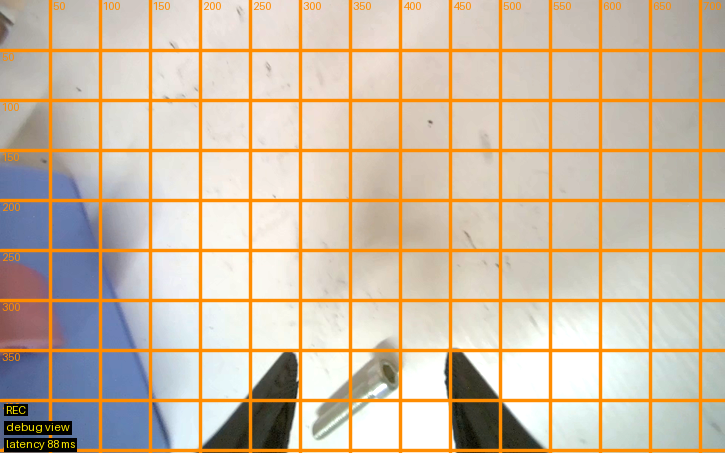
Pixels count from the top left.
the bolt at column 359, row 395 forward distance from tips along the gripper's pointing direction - 25 millimeters
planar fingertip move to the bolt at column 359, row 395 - 5 millimeters to the left, 61 millimeters down
